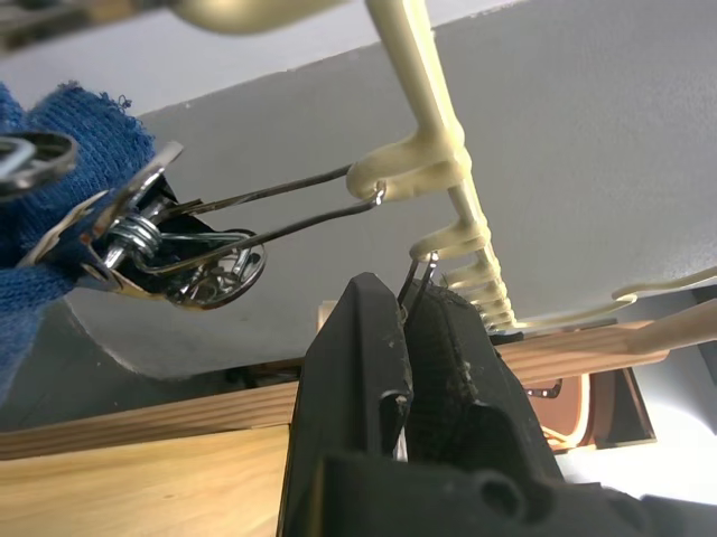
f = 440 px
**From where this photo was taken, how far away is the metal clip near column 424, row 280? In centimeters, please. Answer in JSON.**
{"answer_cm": 9.7}

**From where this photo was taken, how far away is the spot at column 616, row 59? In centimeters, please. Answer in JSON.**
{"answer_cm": 52.6}

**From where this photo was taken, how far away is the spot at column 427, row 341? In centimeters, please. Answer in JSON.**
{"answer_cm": 7.8}

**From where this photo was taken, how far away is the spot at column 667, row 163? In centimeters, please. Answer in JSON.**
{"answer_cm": 54.5}

